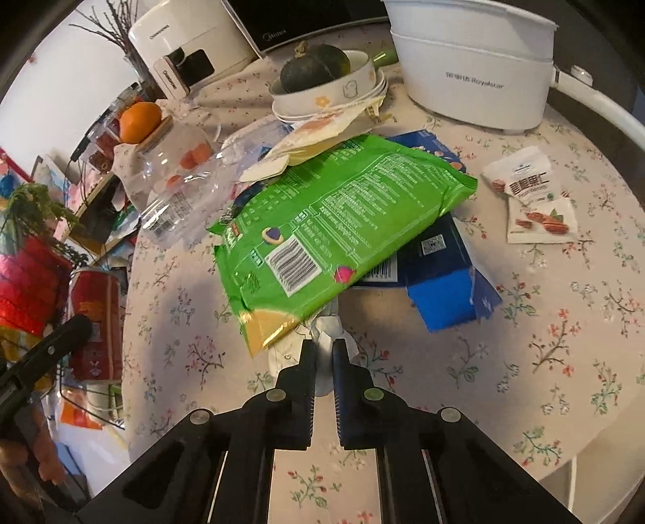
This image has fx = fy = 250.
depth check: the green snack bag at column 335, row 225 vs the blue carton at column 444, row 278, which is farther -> Looks like the green snack bag.
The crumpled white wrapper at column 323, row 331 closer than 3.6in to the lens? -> No
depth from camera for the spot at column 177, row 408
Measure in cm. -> Depth: 20.6cm.
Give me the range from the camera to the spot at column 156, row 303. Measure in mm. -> Maybe 276mm.
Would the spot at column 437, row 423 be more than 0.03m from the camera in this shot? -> Yes
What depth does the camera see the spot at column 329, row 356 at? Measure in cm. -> I'd estimate 11.9cm.
